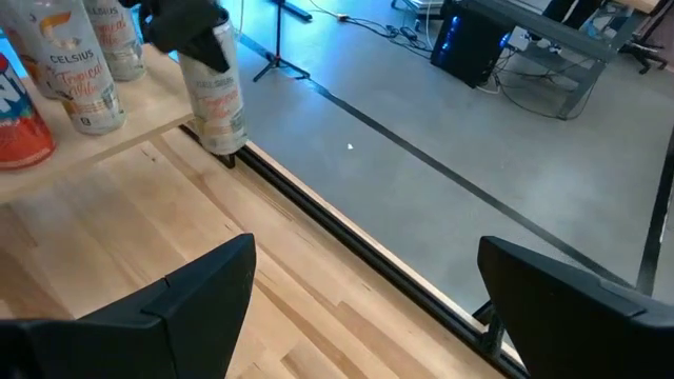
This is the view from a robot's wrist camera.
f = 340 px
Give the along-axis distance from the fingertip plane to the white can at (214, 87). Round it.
0.27 m

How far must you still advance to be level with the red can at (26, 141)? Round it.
0.24 m

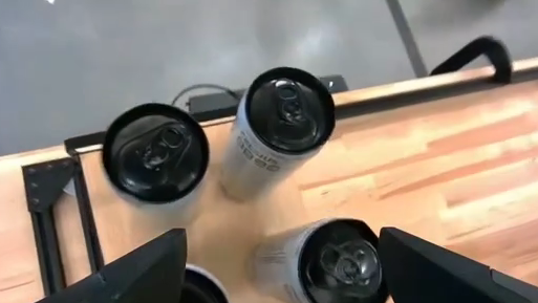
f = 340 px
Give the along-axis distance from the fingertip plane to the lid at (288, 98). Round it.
0.10 m

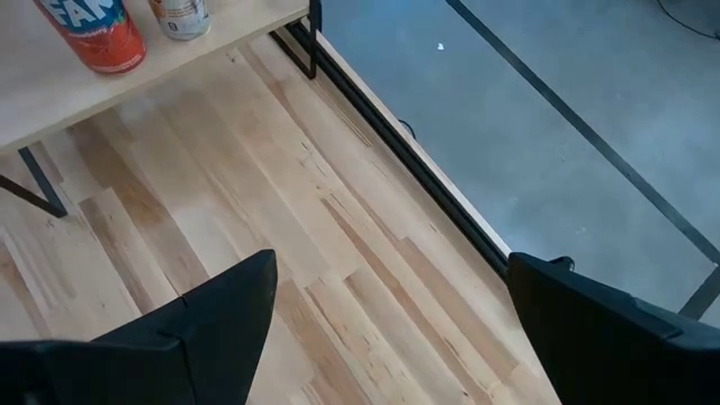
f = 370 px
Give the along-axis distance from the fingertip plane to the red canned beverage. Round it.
0.27 m

